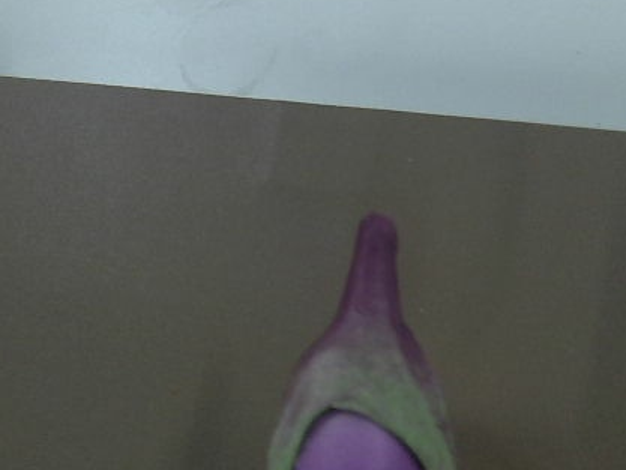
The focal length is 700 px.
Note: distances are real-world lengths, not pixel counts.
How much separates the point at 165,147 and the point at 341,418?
18.5cm

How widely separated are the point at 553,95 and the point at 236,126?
16.8 cm

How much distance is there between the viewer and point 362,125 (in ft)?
0.861

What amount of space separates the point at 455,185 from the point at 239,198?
0.266ft

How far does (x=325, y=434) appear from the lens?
12.0 cm

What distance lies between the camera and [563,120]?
1.133 ft

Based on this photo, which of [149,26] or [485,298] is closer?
[485,298]

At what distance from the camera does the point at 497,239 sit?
23.9cm

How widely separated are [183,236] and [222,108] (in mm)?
53

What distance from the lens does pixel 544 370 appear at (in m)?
0.225

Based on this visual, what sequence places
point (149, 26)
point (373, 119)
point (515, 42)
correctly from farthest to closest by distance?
point (149, 26)
point (515, 42)
point (373, 119)

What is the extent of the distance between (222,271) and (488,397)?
0.106 m

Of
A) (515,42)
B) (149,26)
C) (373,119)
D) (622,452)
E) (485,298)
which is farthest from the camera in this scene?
(149,26)

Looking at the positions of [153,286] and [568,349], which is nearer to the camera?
[568,349]

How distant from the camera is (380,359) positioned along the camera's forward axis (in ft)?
0.531

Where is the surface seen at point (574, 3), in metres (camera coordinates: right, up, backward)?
(0.131, 0.116, -0.361)

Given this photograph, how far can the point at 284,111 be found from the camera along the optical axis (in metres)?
0.272

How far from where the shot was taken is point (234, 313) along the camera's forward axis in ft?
0.843

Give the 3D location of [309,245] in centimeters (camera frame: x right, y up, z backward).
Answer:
(-0.1, -0.4, -25.6)

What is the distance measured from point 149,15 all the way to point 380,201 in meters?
0.246

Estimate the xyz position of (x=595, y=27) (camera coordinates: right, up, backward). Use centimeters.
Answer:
(14.0, 10.2, -35.5)

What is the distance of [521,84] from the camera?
35.6 centimetres

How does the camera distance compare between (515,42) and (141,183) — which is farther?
(515,42)
